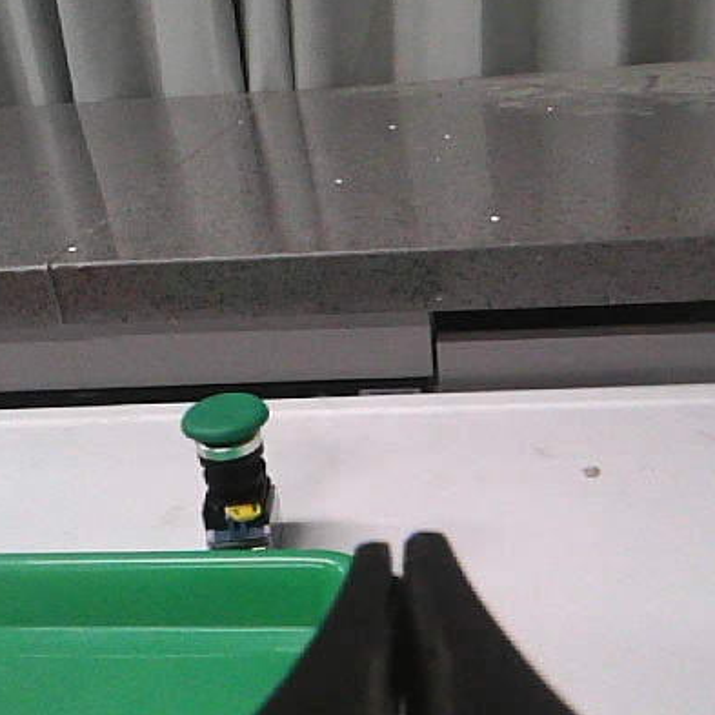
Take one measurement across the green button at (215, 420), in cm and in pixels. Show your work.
Real span ≈ 3.7 cm
Opposite edges: (182, 420), (266, 420)
Span in pixels = 266 − 182 = 84 px
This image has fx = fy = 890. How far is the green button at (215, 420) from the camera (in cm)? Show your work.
Distance = focal length × real span ÷ span in pixels = 890 × 3.7 ÷ 84 = 39.2 cm
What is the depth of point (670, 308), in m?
0.532
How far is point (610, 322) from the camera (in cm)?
54.0
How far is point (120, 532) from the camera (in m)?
0.453
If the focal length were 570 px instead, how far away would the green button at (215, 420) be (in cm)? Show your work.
Distance = focal length × real span ÷ span in pixels = 570 × 3.7 ÷ 84 = 25.1 cm
